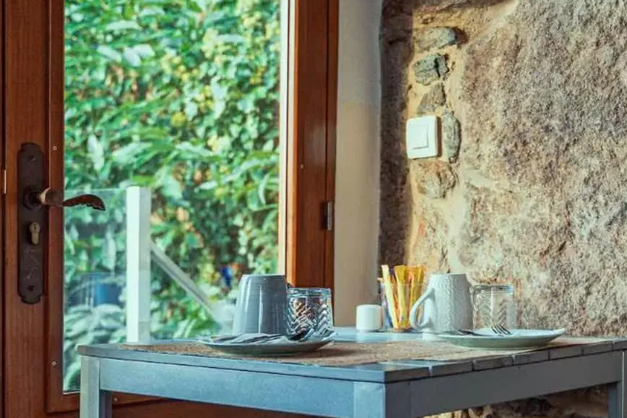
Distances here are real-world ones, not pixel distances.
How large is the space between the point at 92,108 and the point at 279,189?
453 mm

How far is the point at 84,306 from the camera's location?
2008mm

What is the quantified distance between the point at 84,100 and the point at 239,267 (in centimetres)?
46

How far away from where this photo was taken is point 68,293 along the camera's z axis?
1.98 meters

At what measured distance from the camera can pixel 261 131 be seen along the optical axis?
7.52ft

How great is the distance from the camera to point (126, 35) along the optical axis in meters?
2.08

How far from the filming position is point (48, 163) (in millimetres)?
1930

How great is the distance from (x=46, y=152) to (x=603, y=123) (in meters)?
1.03

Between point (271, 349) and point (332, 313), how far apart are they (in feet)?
1.60

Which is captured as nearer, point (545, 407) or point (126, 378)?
point (126, 378)

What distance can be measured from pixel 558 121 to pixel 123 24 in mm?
853

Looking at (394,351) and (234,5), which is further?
(234,5)

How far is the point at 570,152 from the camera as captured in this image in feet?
7.01

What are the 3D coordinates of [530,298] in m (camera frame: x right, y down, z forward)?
(0.44, 0.18, 2.18)

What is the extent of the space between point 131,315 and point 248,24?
25.2 inches

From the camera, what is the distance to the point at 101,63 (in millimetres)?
2037

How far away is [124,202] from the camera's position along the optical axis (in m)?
2.07

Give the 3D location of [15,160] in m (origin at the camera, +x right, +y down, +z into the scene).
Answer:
(-0.49, -0.08, 1.89)

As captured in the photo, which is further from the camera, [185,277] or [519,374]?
[185,277]

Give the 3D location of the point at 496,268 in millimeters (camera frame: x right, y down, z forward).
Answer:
(380, 124, 2240)

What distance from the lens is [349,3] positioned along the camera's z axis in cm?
244
